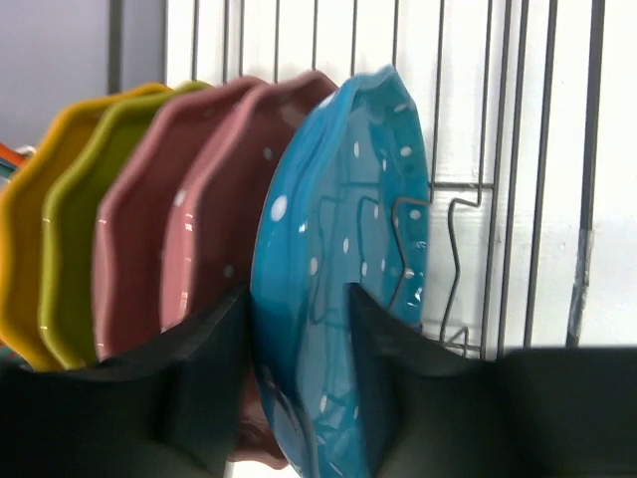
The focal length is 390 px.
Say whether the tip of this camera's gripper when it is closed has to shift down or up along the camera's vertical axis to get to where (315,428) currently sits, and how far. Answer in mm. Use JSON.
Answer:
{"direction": "down", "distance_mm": 46}

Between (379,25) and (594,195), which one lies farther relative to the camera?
(379,25)

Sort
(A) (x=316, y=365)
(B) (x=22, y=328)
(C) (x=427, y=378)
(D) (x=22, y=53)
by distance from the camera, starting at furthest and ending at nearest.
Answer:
(D) (x=22, y=53) → (B) (x=22, y=328) → (A) (x=316, y=365) → (C) (x=427, y=378)

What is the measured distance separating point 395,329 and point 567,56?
259mm

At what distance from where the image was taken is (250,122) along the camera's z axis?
14.6 centimetres

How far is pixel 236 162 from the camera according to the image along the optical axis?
14.0 cm

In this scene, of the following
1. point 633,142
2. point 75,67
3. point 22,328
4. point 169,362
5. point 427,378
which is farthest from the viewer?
point 75,67

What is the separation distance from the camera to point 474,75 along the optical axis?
270 mm

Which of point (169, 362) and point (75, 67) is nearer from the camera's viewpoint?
point (169, 362)

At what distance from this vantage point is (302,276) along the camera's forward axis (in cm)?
11.6

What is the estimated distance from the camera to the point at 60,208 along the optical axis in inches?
6.02

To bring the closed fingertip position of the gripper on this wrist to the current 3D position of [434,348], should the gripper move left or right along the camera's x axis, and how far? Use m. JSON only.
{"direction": "right", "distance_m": 0.032}

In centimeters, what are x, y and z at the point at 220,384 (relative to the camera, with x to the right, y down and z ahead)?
(-2.3, 3.4, 9.5)

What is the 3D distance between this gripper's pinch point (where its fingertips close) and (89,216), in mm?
94

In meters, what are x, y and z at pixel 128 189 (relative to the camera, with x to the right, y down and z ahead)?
(-0.070, -0.021, 0.146)

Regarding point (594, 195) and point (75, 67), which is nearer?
point (594, 195)

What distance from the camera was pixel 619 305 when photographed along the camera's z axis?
24.9cm

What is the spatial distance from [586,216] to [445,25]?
164 mm

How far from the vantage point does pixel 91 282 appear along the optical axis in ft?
0.527

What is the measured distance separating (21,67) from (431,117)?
29.1 centimetres

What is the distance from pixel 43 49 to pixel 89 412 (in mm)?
336

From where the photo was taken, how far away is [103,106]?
0.184 meters

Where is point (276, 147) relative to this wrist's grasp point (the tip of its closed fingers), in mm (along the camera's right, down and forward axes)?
(-10, -56, 8)

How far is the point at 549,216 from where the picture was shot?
26.0cm

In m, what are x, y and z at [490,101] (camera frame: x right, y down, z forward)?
(0.122, -0.100, 0.268)

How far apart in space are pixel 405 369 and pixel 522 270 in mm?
238

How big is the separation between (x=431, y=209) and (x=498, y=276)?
6.6cm
